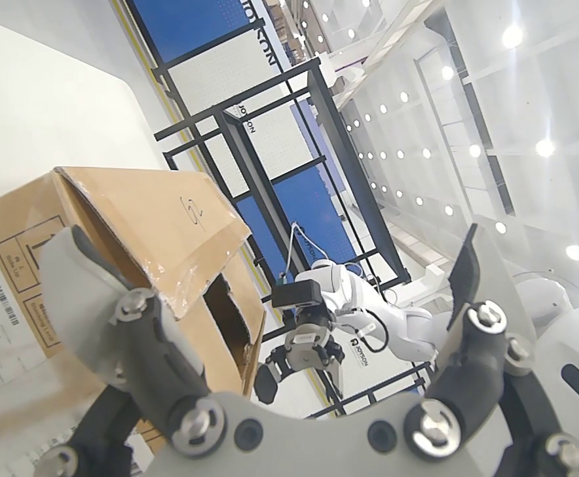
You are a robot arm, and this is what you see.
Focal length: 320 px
<question>Need depth of the point at (53, 188) from the camera. Use cm. Number only.</question>
<answer>18.8</answer>
<question>is the point at (485, 59) behind the point at (207, 273) depth-wise
True or false?</question>
<answer>true</answer>
<question>Report the depth value at the point at (90, 150). Use cm. Number only.</question>
<answer>51.1</answer>
<question>Which one is farther, camera-wise: the point at (425, 105) or the point at (128, 188)?</question>
<answer>point at (425, 105)</answer>
<question>I want to know how far the point at (315, 0) is from the camera. Use cm. Number only.</question>
<answer>534.6</answer>
<question>Distance of the point at (53, 188) relative to the point at (425, 105)? Use cm. Number only.</question>
<answer>591.0</answer>
